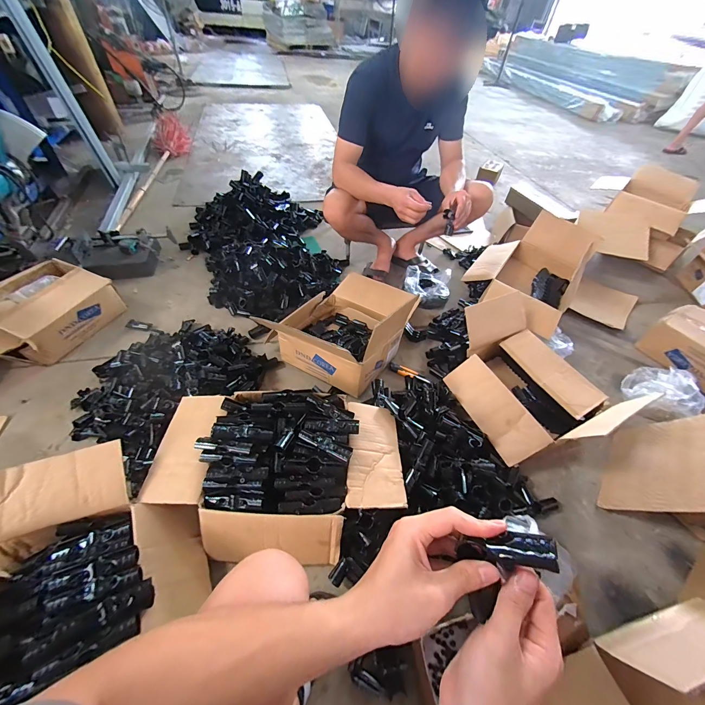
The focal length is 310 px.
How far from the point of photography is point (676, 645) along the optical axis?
0.503 metres

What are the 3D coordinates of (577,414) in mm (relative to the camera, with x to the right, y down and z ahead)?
(663, 182, 901)

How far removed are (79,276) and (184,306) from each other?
33.0cm

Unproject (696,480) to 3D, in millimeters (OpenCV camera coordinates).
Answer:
(792, 294, 704)

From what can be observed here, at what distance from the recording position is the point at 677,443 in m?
0.806

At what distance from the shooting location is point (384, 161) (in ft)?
3.976

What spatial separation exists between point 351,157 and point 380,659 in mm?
1347

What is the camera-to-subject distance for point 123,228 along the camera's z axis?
1546 mm

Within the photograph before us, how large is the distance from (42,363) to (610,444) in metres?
1.792

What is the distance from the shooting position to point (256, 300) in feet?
3.838

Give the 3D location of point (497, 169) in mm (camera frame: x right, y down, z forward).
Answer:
(1094, -1386, 2312)

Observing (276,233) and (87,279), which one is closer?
(87,279)

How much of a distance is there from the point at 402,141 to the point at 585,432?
3.791ft

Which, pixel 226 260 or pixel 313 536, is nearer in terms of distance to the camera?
pixel 313 536

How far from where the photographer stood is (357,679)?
57.7 centimetres

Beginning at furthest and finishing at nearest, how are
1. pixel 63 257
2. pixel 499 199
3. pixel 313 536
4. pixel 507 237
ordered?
pixel 499 199 > pixel 507 237 > pixel 63 257 > pixel 313 536

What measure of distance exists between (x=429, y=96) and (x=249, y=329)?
1046mm

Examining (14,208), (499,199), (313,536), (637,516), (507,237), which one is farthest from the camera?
(499,199)

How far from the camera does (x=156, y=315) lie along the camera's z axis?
1.181 metres

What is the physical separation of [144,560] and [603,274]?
2.339 m

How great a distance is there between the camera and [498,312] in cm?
98.2

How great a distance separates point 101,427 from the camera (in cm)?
83.2

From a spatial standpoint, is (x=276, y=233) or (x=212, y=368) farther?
(x=276, y=233)
